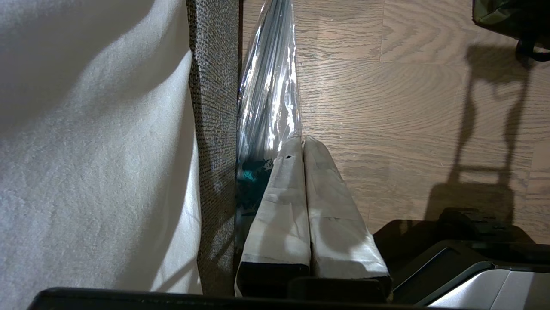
- The sofa located at (212, 107) or pixel (316, 52), farther from camera? Tell me briefly.
- pixel (316, 52)
- Depth reading at pixel (449, 227)? Tell me briefly.
- Maybe 50.4 cm.
- Which one is deeper in the image, pixel (427, 210) or pixel (176, 212)? Tell me briefly.
- I think pixel (427, 210).
- What depth would a depth sensor at the camera report for pixel (40, 26)? Tell me briefly.
- Close to 8.3 cm.
- Which one's further back, pixel (157, 197) or pixel (214, 194)? Tell me briefly.
- Pixel (214, 194) is more distant.
- Measure the straight-line distance from pixel (449, 227) to pixel (214, 194). Tell me briefly.
- About 44.2 cm.
- what is distance between pixel (176, 212) and the sofa located at (212, 107)
Tell me briefly.
- The distance is about 12.7 cm.
